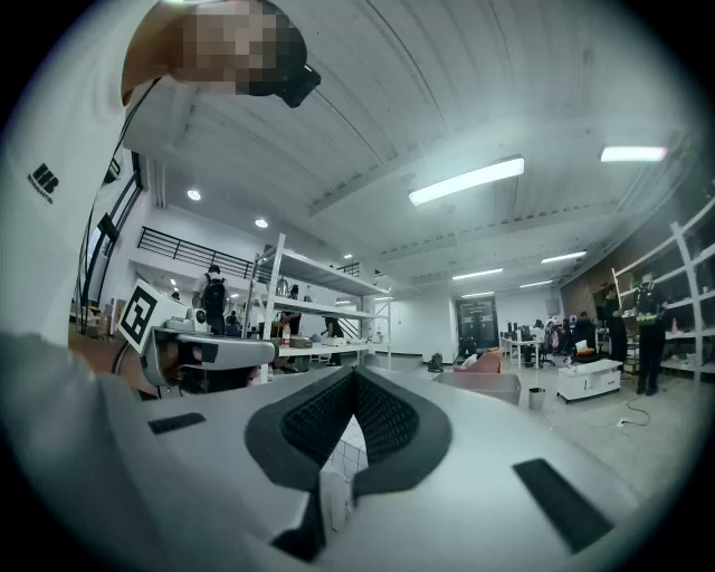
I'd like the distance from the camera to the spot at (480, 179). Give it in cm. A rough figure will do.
124
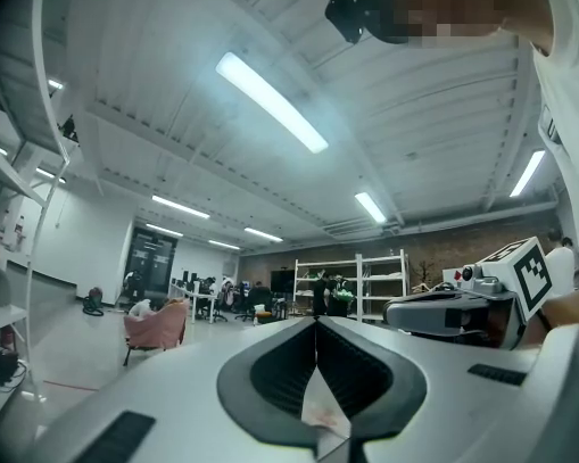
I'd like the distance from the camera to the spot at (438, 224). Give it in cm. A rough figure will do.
302
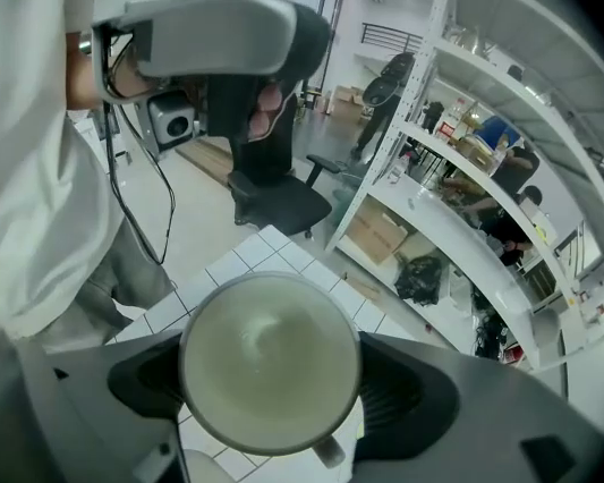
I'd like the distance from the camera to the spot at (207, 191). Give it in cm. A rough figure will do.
160
